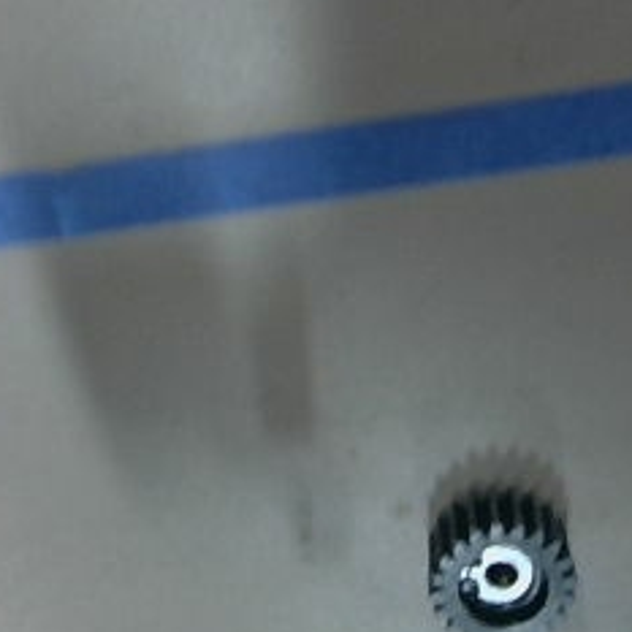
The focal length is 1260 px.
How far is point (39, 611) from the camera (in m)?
0.193
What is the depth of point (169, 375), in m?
0.181
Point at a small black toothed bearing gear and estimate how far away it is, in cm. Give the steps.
Location: (500, 538)
Edge pixels: (429, 549), (568, 549)
Size in pixels = 568 - 429 = 139 px
True size ≈ 2.1 cm
Distance from the camera = focal length × true size / size in pixels = 1260 × 2.1 / 139 = 19.0 cm
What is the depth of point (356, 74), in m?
0.167
